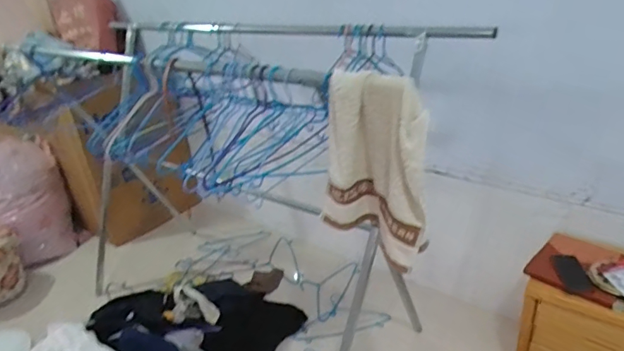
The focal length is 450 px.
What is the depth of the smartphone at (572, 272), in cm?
144.2
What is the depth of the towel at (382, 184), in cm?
93.4
